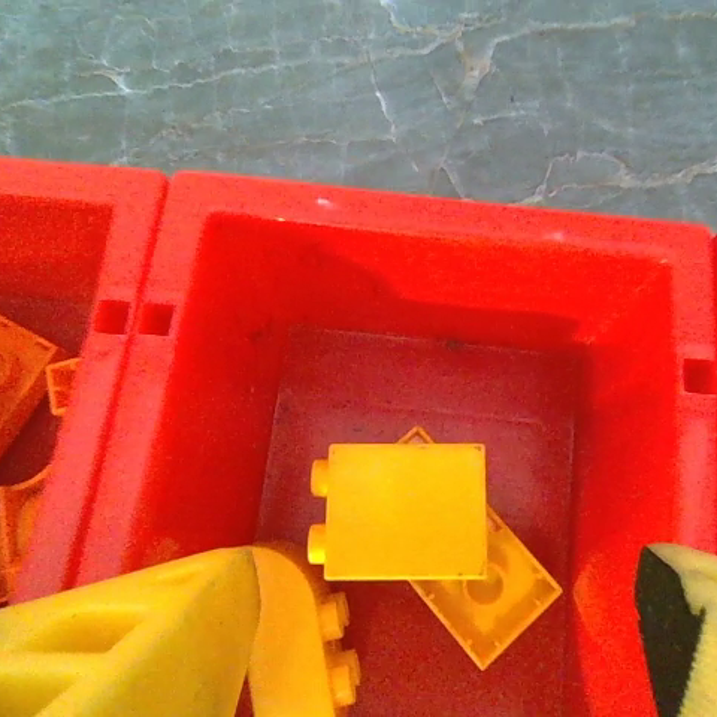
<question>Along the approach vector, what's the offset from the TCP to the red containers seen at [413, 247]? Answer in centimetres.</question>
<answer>Estimated 5.9 cm.</answer>
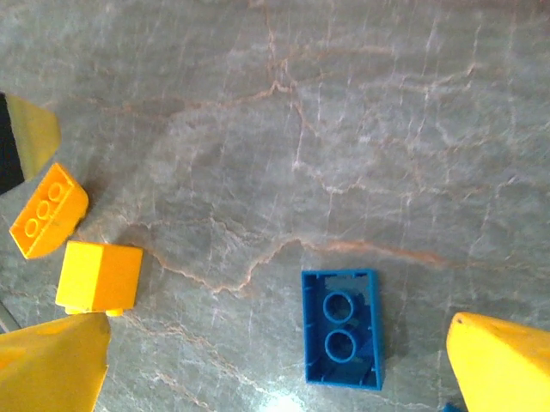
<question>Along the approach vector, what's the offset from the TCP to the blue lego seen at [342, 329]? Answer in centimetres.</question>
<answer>Estimated 3.7 cm.</answer>
